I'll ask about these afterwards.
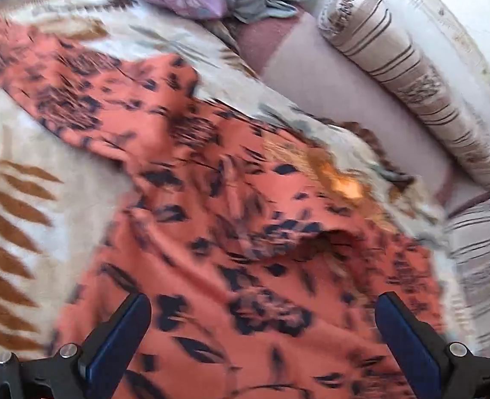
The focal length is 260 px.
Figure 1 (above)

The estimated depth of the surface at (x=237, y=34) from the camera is 0.525 m.
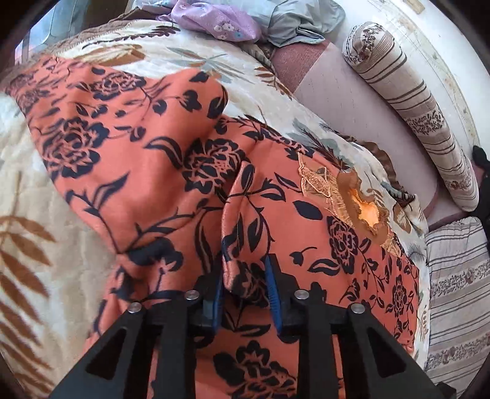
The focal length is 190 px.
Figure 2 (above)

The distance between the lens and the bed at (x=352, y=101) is 0.354 m.
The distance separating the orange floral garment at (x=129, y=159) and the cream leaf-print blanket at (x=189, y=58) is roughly 0.279 m.
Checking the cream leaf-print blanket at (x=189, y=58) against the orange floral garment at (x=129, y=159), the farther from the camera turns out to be the cream leaf-print blanket.
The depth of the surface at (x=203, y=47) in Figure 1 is 0.448 m.
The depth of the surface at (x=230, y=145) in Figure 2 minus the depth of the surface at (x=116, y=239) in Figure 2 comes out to 0.087 m.
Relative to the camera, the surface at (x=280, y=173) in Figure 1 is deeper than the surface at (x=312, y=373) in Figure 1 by 0.123 m.
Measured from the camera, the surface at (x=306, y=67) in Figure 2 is 0.339 m away.
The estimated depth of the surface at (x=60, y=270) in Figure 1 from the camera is 0.119 m.
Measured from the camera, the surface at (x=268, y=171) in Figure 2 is 0.184 m away.
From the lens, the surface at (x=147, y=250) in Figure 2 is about 0.085 m away.
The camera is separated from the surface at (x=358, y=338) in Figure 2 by 0.047 m.
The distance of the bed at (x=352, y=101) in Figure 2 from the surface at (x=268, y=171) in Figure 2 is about 0.380 m.
